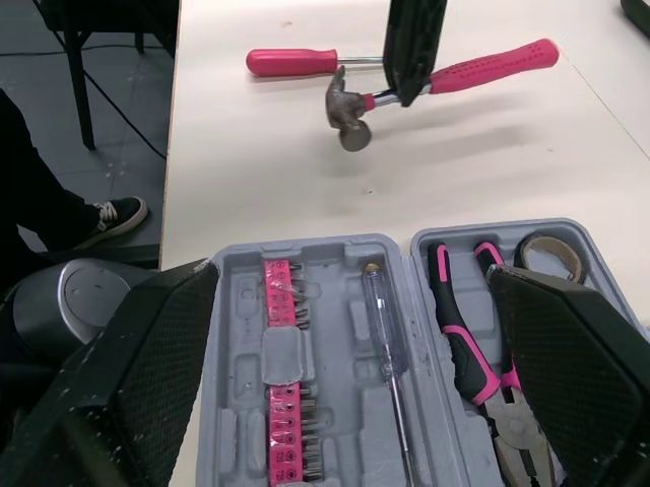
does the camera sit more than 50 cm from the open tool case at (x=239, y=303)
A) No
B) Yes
A) No
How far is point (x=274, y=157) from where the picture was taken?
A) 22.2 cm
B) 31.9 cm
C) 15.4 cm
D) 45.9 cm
B) 31.9 cm
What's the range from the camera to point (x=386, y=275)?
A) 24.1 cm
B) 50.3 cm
A) 24.1 cm
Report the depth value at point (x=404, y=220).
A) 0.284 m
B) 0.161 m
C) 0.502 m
A) 0.284 m
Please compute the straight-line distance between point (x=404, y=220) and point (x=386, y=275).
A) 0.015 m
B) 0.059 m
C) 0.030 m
B) 0.059 m
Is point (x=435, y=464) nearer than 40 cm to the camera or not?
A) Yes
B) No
A) Yes
